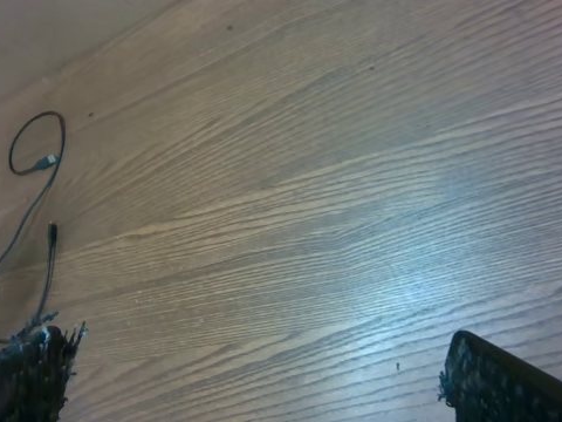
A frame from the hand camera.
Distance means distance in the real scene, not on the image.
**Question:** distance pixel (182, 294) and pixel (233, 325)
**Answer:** Looks like 7.8 cm.

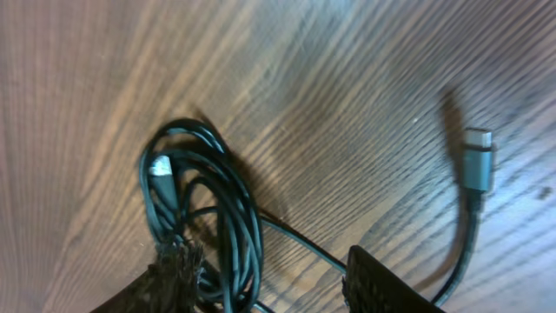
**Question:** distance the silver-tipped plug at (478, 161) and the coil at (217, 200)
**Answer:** Looks like 13.2 cm.

